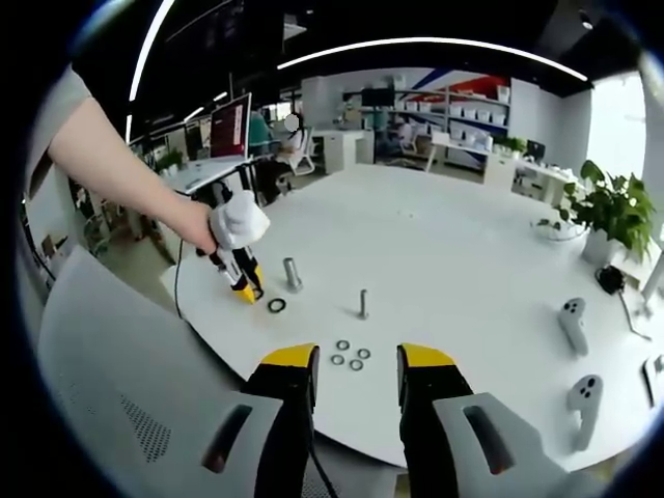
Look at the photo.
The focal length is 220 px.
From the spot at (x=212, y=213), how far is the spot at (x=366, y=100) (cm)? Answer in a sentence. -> A straight line from the spot at (x=212, y=213) to the spot at (x=366, y=100) would be 416 cm long.
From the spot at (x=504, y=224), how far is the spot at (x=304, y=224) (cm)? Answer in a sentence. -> A straight line from the spot at (x=504, y=224) to the spot at (x=304, y=224) would be 64 cm long.
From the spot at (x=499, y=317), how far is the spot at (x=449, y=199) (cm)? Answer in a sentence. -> A straight line from the spot at (x=499, y=317) to the spot at (x=449, y=199) would be 55 cm long.
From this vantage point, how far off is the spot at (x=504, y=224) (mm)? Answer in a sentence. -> The spot at (x=504, y=224) appears at a camera distance of 587 mm.
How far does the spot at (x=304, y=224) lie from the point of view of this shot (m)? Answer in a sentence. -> The spot at (x=304, y=224) appears at a camera distance of 0.62 m.
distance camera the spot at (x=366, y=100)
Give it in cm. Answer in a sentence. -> Along the camera's viewing axis, the spot at (x=366, y=100) is 339 cm out.
